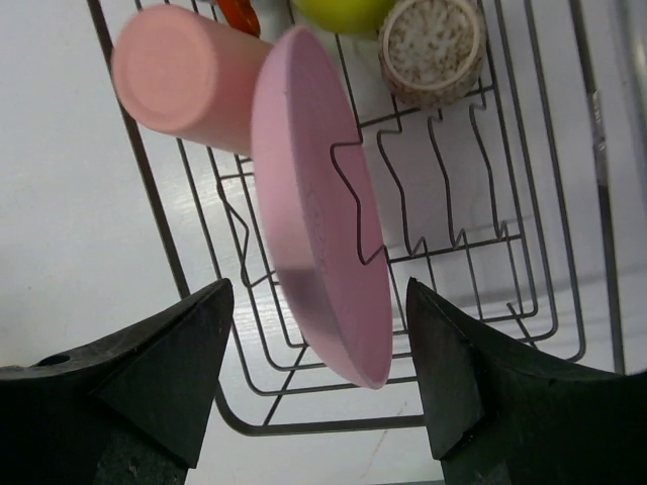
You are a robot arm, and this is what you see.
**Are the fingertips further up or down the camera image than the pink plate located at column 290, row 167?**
down

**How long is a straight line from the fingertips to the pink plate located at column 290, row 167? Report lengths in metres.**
0.048

